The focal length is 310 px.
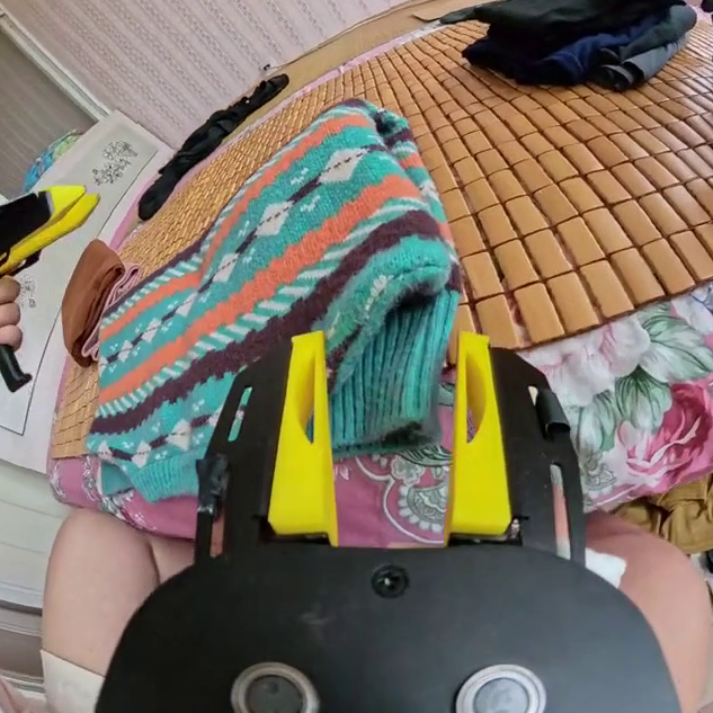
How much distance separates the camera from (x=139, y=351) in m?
0.392

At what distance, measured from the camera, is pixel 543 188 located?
0.699ft

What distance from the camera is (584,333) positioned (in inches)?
6.51

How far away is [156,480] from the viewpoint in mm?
312

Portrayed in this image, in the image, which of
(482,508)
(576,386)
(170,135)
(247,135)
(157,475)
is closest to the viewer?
(482,508)

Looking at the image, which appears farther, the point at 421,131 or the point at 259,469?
the point at 421,131

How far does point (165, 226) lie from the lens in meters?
0.816

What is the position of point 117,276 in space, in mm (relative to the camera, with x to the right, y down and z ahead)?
(-623, -190, 674)

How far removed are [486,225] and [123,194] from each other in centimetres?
205.4

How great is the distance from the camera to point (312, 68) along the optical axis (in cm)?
91.3

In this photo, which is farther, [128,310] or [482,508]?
[128,310]

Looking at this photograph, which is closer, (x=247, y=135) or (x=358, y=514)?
(x=358, y=514)

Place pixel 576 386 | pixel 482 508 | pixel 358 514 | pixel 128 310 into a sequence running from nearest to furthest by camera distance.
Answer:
pixel 482 508
pixel 576 386
pixel 358 514
pixel 128 310

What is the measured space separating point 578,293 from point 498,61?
406 mm

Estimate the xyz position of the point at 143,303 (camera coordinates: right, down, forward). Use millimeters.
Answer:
(-324, -73, 417)

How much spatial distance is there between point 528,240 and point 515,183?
0.236 feet

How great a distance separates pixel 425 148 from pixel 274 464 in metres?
0.372

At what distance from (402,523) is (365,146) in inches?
11.38

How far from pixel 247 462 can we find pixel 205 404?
25.4 centimetres

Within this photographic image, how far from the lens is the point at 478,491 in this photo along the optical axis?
0.210 ft

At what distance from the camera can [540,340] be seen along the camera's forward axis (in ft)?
0.579

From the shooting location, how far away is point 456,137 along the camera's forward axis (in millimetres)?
294

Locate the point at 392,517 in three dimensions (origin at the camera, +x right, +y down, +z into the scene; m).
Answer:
(0.023, 0.115, 0.209)
